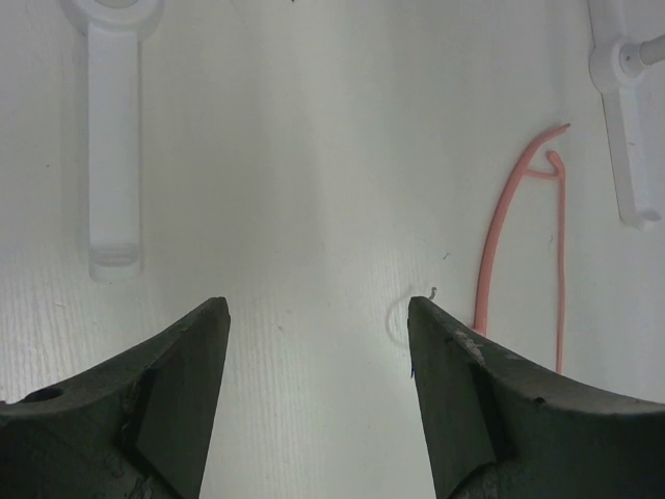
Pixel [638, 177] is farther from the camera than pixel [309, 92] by 14.8 cm.
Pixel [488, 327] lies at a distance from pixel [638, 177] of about 25.9 cm.
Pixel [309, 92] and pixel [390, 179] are 9.8 cm apart.
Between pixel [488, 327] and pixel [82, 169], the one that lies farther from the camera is pixel [488, 327].
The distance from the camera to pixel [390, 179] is 38.4 cm.
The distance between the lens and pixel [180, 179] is 31.0 cm.
